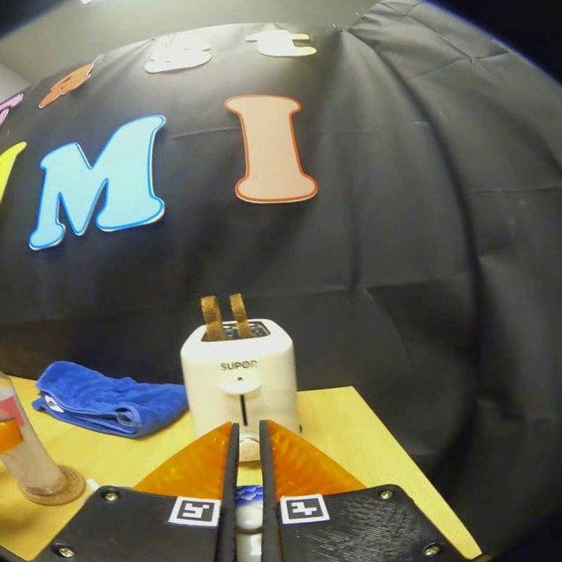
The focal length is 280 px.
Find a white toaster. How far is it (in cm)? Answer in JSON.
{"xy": [238, 369], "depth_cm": 26.3}
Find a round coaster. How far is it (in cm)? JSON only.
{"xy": [73, 489], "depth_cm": 19.0}
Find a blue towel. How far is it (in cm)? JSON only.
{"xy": [123, 407], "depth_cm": 35.6}
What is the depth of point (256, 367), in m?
0.26
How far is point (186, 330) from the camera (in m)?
0.51
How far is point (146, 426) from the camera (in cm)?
33.9
